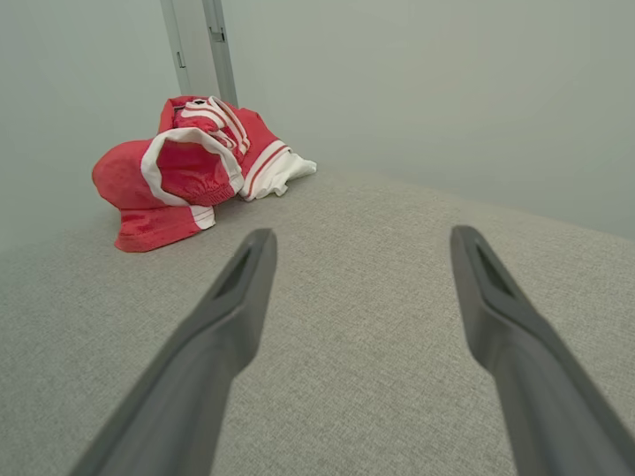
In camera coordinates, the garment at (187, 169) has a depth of 16.4 in.
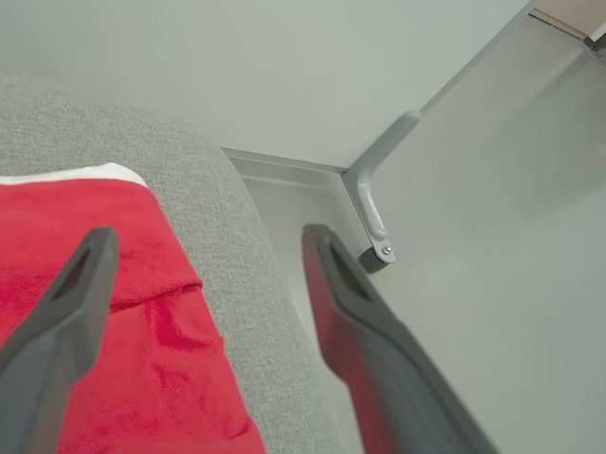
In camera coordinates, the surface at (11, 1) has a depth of 14.9 in.
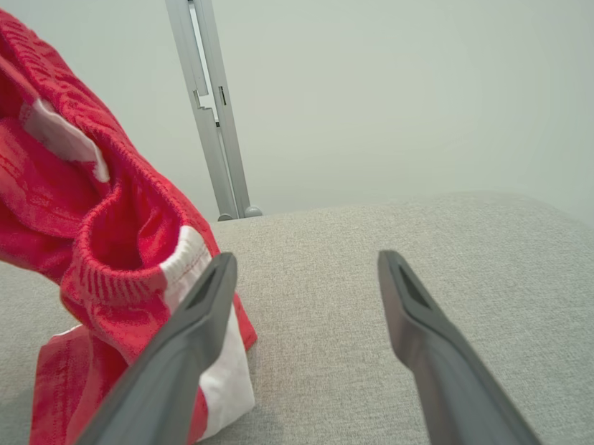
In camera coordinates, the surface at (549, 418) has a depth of 7.6 in.
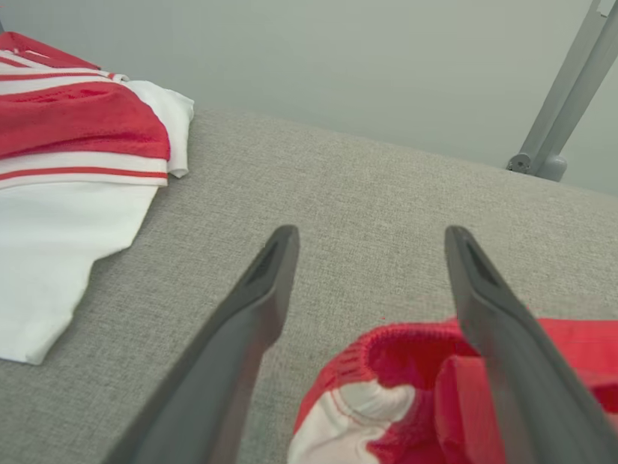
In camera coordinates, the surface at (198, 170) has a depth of 9.9 in.
